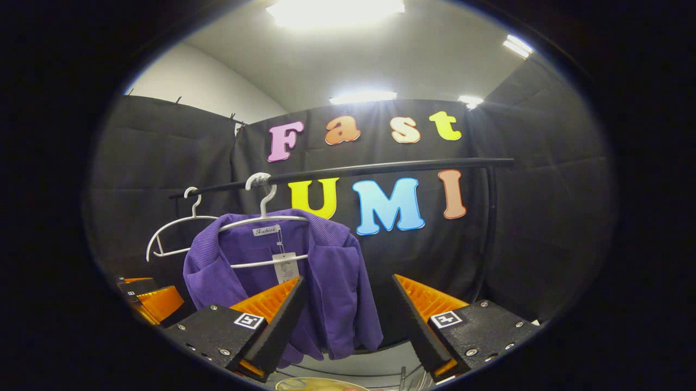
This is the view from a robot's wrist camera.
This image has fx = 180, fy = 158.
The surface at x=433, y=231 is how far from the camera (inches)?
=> It's about 34.1 inches away.
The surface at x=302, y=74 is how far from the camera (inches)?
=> It's about 70.3 inches away.
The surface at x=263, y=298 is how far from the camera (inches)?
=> It's about 3.6 inches away.
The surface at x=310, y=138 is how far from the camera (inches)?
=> It's about 43.9 inches away.
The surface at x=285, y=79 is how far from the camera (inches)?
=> It's about 71.7 inches away.
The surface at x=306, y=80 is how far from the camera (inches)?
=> It's about 78.0 inches away.
